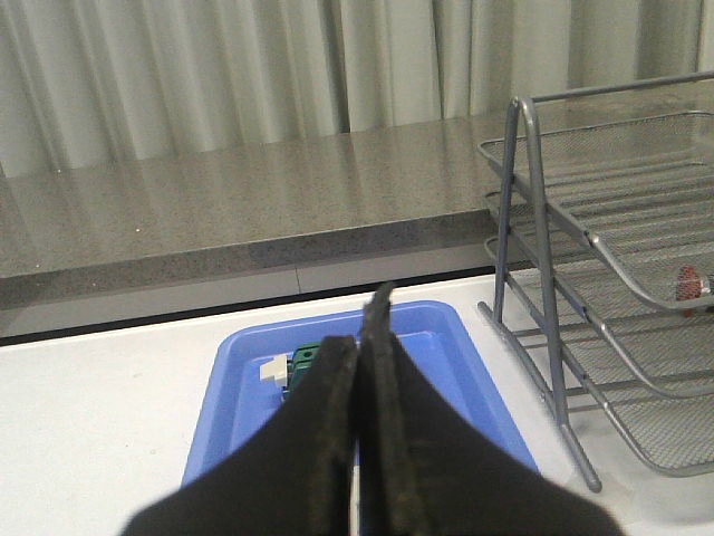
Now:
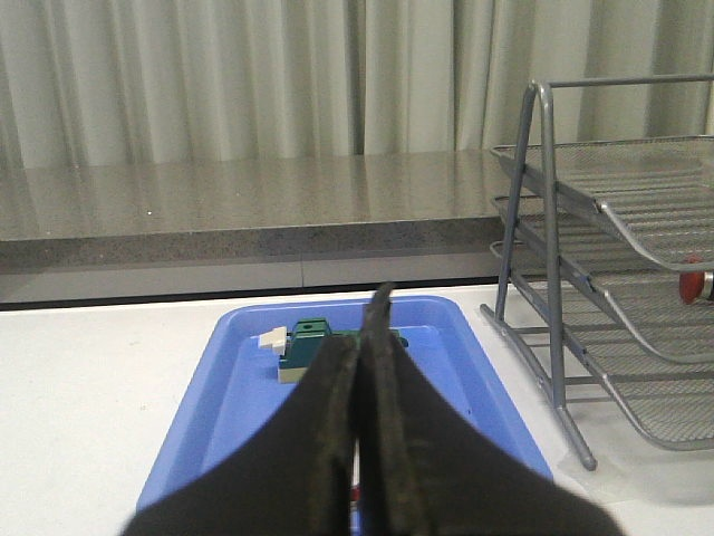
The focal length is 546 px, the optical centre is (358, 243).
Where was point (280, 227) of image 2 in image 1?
[271, 239]
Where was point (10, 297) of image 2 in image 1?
[9, 331]
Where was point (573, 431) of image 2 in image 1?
[577, 449]
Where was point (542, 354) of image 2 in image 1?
[541, 357]
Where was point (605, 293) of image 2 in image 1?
[601, 326]
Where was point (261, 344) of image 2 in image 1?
[263, 376]
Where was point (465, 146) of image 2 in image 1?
[453, 114]
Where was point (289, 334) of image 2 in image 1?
[290, 362]
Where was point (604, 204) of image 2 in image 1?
[595, 238]
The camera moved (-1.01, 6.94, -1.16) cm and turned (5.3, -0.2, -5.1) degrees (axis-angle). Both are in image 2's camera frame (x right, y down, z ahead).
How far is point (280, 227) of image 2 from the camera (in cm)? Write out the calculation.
In image 1: (271, 239)
Lens distortion: small
With the camera's turn undone = (271, 239) rotated by (-5.3, 0.2, 5.1) degrees = (271, 282)
Shift in y = 282 - 227 = 55 px
Pixels from centre = 282 - 243 = 39 px
Depth = (focal length * move down - pixels from centre * move ahead) / shift = (546 * 6.94 - 39 * (-1.16)) / 55 = (3789.24 - (-45.24)) / 55 = 3834.48 / 55 = 69.7 cm
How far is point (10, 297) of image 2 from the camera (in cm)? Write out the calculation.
In image 1: (9, 331)
Lens distortion: small
With the camera's turn undone = (9, 331) rotated by (-5.3, 0.2, 5.1) degrees = (-3, 351)
Shift in y = 351 - 297 = 54 px
Pixels from centre = 351 - 243 = 108 px
Depth = (focal length * move down - pixels from centre * move ahead) / shift = (546 * 6.94 - 108 * (-1.16)) / 54 = (3789.24 - (-125.28)) / 54 = 3914.52 / 54 = 72.5 cm
